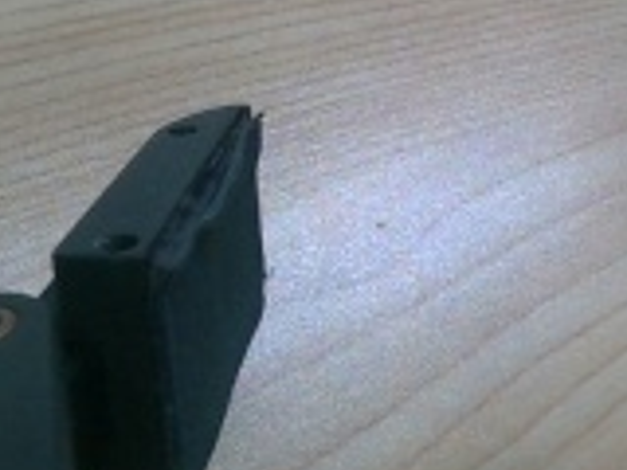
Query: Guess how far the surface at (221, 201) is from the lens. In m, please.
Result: 0.088
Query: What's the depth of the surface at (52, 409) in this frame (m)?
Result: 0.067
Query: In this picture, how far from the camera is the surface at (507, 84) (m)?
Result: 0.164
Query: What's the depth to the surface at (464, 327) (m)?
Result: 0.140
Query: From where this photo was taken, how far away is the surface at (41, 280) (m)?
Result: 0.128
